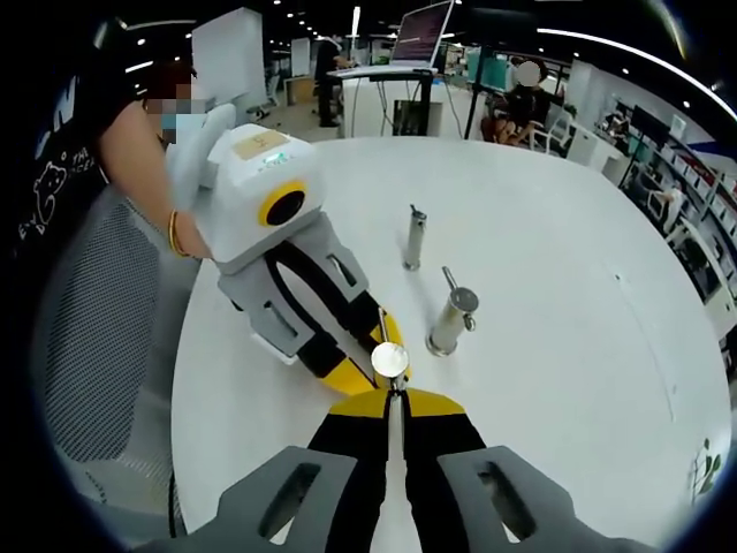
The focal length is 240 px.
distance camera point (218, 385)
Measure in millimetres. Roughly is fine. Format: JSON -> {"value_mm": 157}
Point (289, 189) or point (212, 333): which one is nearer the camera? Format: JSON -> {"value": "point (289, 189)"}
From the camera, how far is point (346, 309)? Measure in millimetres. Roughly is fine. Format: JSON -> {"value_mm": 152}
When you look at this picture and think about how far things are from the camera, which would you say is nearer, point (487, 219) or point (378, 358)? Format: JSON -> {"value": "point (378, 358)"}
Please tell me the depth of point (203, 356) as seen from the camera. Measure in millimetres. Roughly is fine. Format: JSON -> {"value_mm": 171}
